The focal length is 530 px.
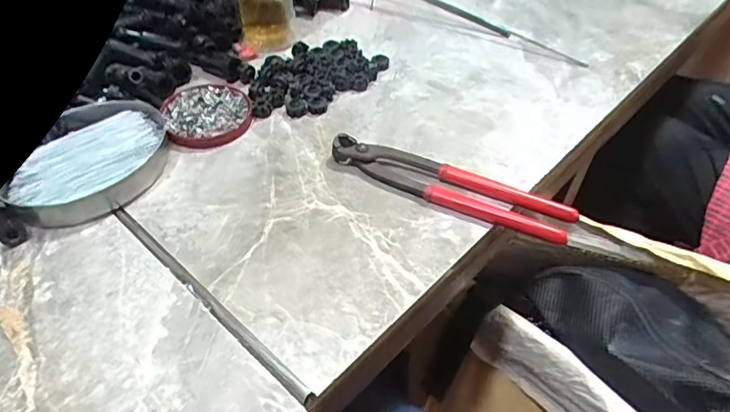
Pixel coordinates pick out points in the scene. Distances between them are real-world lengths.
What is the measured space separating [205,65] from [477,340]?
1.427 feet

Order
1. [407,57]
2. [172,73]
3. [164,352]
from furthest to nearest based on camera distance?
[407,57] → [172,73] → [164,352]

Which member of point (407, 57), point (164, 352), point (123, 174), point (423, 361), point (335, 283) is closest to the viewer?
point (164, 352)

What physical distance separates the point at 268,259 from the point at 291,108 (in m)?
0.17

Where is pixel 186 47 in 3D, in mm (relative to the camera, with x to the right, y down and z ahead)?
(-185, -164, 546)

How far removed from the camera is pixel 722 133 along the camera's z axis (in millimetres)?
745

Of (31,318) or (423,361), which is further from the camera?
(423,361)

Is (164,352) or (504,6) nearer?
(164,352)

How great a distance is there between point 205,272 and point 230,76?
23.2 centimetres

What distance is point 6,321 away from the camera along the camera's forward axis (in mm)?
343

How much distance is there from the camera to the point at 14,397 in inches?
12.16

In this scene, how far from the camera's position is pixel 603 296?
0.56m

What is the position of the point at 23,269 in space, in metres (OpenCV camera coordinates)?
(-0.240, 0.045, 0.371)

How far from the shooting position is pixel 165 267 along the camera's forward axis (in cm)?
37.6

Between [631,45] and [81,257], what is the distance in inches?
22.09

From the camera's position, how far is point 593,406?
0.53 m

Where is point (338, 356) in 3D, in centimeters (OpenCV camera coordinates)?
(-1.6, 9.4, 33.1)

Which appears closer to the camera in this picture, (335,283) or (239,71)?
(335,283)

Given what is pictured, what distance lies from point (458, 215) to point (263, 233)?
15.1cm

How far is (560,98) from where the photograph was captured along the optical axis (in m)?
0.51

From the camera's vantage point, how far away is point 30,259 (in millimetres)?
377

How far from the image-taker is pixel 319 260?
15.03 inches

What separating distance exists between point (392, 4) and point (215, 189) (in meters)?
0.36
